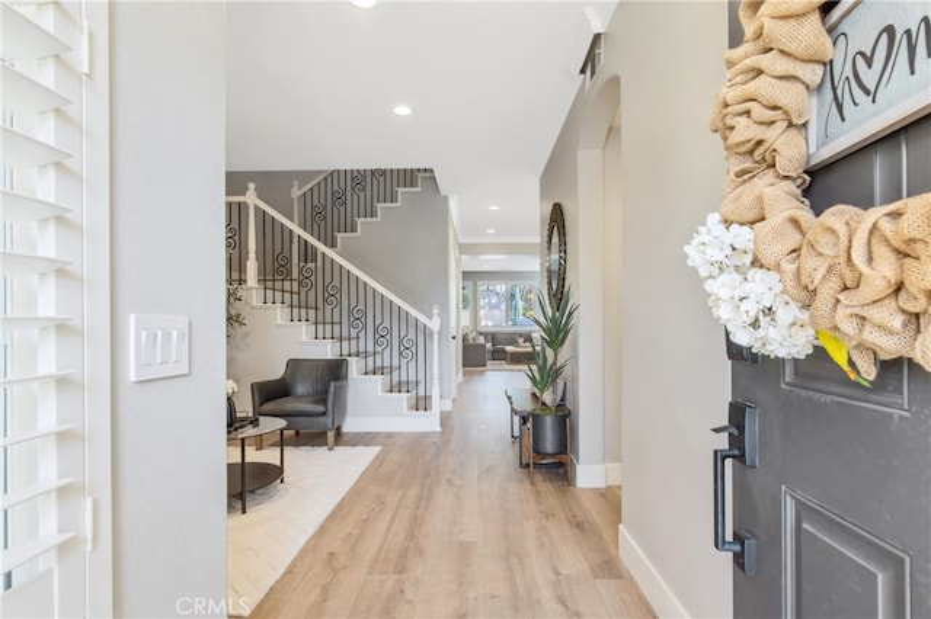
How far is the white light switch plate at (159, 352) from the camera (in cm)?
89.7
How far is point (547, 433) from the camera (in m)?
3.475
